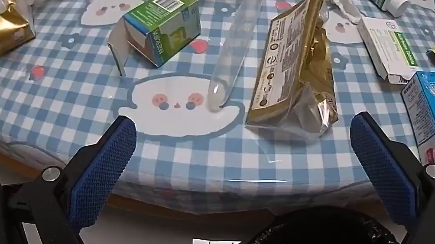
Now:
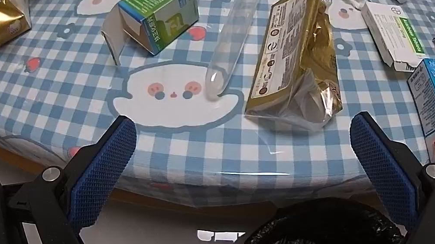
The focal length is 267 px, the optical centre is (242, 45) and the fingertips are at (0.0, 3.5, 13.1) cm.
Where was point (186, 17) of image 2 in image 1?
[188, 31]
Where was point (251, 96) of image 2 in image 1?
[251, 108]
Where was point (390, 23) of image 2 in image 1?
[385, 37]
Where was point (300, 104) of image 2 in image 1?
[299, 115]
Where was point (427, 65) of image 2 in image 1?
[420, 77]
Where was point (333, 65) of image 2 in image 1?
[329, 78]
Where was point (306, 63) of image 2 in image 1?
[304, 77]
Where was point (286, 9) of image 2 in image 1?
[285, 24]
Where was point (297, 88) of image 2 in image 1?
[296, 100]
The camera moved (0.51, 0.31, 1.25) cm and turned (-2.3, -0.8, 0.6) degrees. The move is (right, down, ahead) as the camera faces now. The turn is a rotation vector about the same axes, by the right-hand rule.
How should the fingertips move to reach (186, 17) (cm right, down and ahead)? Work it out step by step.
Match in image 1: (188, 31)
Lens distortion: small
With the camera's turn undone = (188, 31) rotated by (2.3, 0.8, -0.6) degrees = (192, 21)
Disparity in x = 192 - 186 = 6 px, too small to triangulate
Estimated depth ≈ 29.3 cm
Right of the camera ≈ -6.3 cm
Down from the camera ≈ -3.1 cm
From the fingertips = (right, down, depth) - fingertips = (-6.3, -3.1, 29.3) - (0.0, 3.5, 13.1) = (-6.3, -6.6, 16.2) cm
Between the fingers? no
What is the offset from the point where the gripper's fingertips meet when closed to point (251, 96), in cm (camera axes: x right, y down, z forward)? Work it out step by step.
Match in image 1: (251, 108)
Lens distortion: small
With the camera's turn undone = (251, 108) rotated by (2.3, 0.8, -0.6) degrees = (255, 97)
Disparity in x = 255 - 251 = 4 px, too small to triangulate
Estimated depth ≈ 23.9 cm
Right of the camera = (x - centre x) × depth / focal length = (251 - 242) × 23.9 / 267 = 0.8 cm
Down from the camera = (y - centre y) × depth / focal length = (96 - 45) × 23.9 / 267 = 4.6 cm
From the fingertips = (right, down, depth) - fingertips = (0.8, 4.6, 23.9) - (0.0, 3.5, 13.1) = (0.8, 1.1, 10.8) cm
Between the fingers? no
